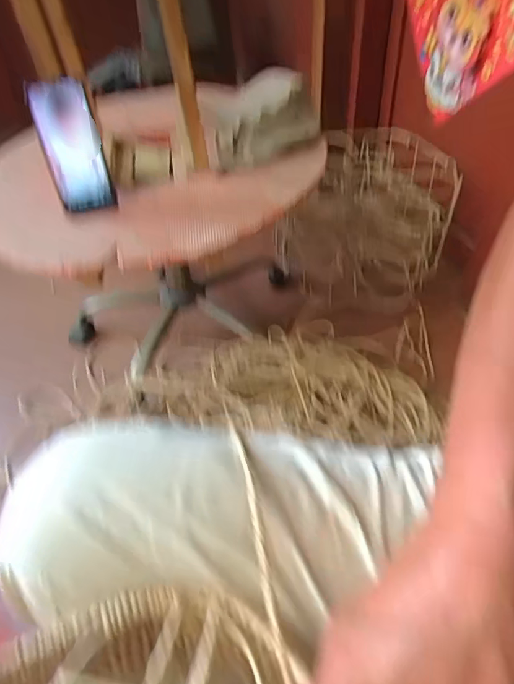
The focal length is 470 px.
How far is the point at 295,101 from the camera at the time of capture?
0.781 m

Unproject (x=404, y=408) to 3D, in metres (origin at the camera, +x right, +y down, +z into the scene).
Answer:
(0.230, 0.104, 0.737)

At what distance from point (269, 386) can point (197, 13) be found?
3.647 feet

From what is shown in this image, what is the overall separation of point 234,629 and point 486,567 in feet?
0.459

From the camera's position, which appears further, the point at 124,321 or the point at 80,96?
the point at 124,321

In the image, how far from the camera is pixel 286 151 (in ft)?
2.339

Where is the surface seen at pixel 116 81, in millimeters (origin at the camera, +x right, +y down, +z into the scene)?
(-455, -842, 1517)

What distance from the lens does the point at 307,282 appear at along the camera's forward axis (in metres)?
1.075

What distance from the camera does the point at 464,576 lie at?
199mm

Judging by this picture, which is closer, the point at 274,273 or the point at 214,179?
the point at 214,179

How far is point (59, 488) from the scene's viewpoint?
26.7cm

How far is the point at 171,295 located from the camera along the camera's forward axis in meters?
0.914

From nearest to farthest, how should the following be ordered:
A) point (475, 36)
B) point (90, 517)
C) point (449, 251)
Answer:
point (90, 517)
point (475, 36)
point (449, 251)

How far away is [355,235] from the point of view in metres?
1.150

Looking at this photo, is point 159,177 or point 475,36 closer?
point 159,177

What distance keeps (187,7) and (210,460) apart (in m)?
1.397

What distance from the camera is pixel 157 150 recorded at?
768 mm

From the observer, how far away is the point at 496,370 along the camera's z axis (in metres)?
0.249

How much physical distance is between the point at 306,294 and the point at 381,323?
0.607 feet

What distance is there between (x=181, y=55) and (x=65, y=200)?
238 mm

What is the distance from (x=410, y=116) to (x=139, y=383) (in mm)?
955

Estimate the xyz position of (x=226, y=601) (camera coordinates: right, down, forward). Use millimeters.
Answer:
(-17, 147, 267)

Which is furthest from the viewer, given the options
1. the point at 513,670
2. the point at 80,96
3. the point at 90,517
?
the point at 80,96
